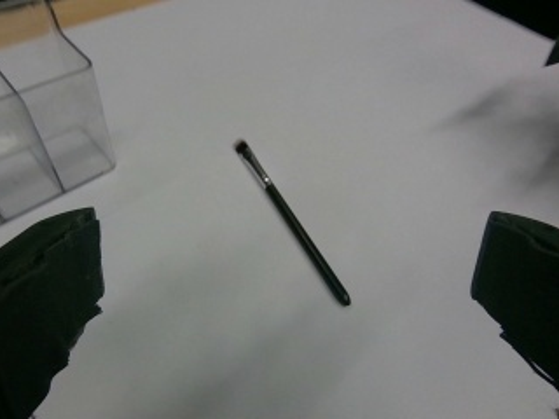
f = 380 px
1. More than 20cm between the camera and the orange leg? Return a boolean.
I can't see the orange leg here.
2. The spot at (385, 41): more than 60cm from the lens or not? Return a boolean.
false
